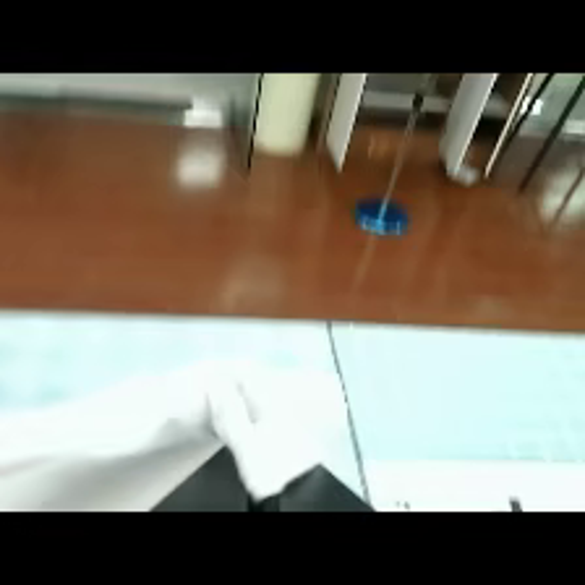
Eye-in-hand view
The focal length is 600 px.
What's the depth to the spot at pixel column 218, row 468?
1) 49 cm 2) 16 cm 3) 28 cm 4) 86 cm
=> 2)
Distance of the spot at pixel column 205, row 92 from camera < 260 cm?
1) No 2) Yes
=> 2)
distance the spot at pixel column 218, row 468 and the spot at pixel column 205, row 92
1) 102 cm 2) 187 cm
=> 1)
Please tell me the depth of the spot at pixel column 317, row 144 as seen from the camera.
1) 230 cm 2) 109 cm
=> 2)
